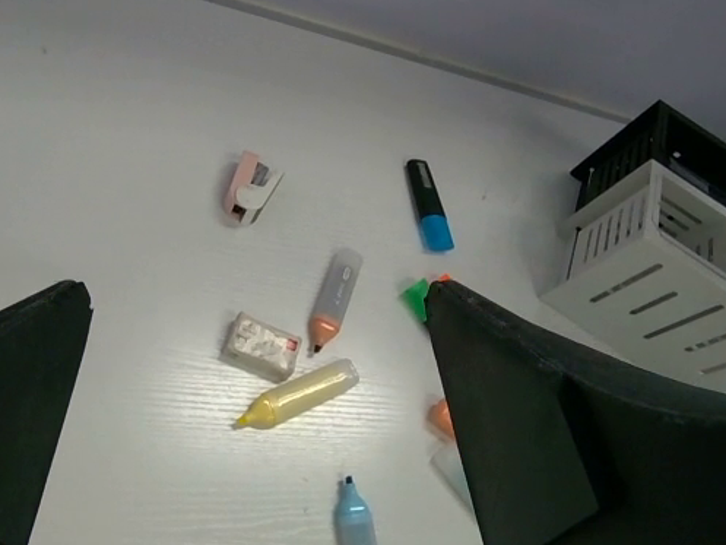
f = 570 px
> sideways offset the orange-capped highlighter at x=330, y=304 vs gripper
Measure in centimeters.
Right 4.9 cm
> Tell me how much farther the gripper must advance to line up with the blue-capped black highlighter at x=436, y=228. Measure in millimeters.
About 262 mm
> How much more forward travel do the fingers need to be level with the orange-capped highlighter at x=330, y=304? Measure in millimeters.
About 164 mm
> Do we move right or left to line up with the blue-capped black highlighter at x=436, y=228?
Right
